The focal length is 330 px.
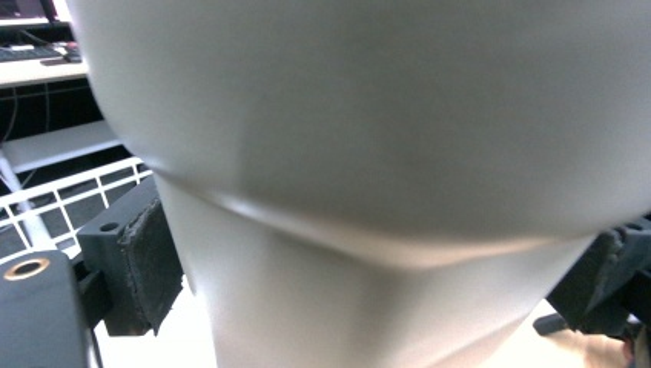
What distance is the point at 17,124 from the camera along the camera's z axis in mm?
1566

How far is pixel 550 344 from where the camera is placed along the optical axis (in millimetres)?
413

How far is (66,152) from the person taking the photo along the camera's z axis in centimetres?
157.1

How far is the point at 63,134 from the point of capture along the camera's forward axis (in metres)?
1.659

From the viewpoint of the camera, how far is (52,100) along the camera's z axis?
1640mm

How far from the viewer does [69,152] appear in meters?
1.576

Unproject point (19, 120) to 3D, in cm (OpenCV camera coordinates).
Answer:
(-144.8, -30.3, 156.3)

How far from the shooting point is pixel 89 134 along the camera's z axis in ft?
5.572

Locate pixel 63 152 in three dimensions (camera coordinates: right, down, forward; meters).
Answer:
(-1.242, -0.151, 1.565)

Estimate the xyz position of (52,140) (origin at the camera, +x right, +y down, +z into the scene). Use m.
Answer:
(-1.332, -0.215, 1.613)

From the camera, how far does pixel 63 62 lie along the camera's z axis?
1333 millimetres

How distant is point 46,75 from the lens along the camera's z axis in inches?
47.74
